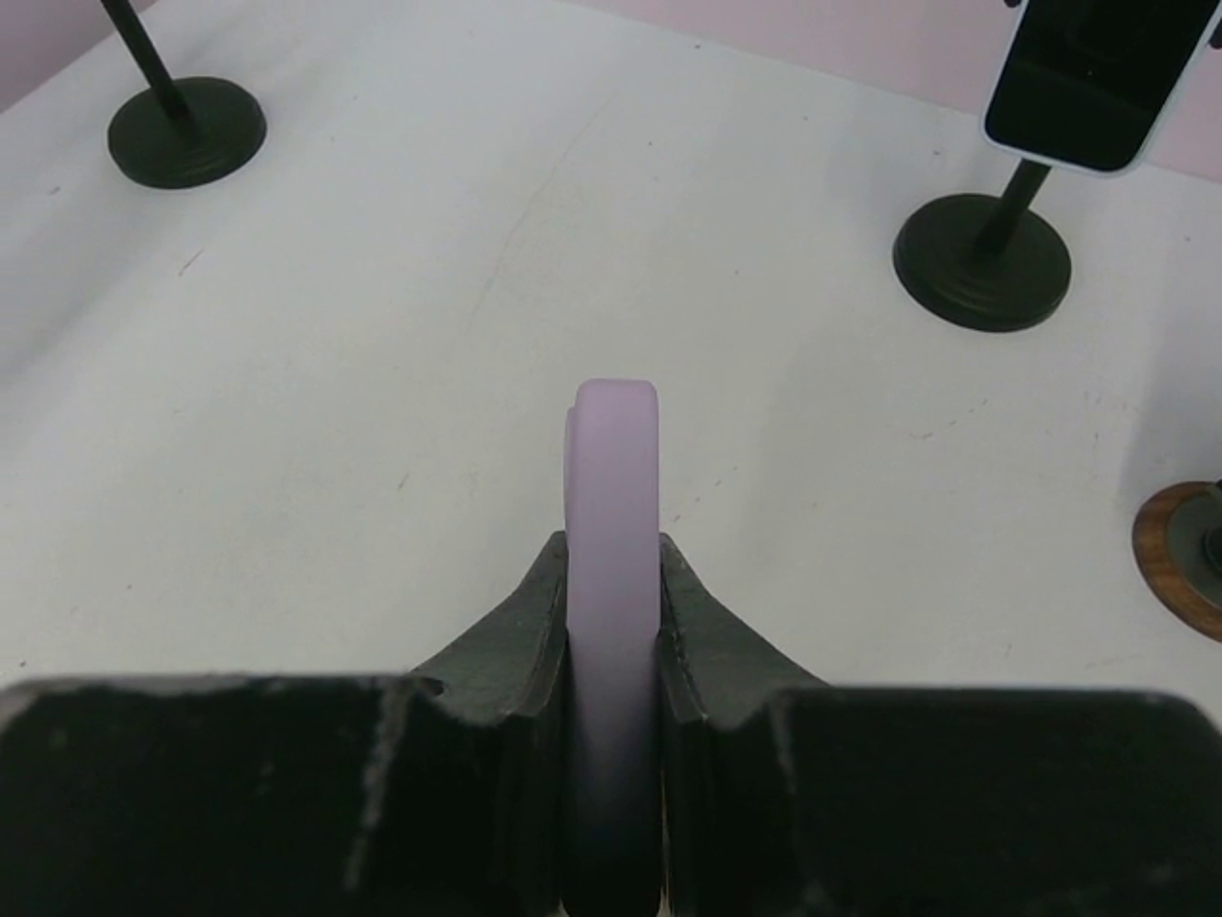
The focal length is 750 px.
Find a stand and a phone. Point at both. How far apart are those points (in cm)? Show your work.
Stand: at (978, 258), depth ≈ 47.7 cm
Phone: at (1093, 71), depth ≈ 32.6 cm
Gap across the image ≈ 4.7 cm
Depth gap = 47.7 - 32.6 = 15.1 cm
Total distance = sqrt(gap across the image^2 + depth gap^2) = sqrt(4.7^2 + 15.1^2) = 15.8 cm
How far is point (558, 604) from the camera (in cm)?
10.4
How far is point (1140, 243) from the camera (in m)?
0.505
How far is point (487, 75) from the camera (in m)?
0.597
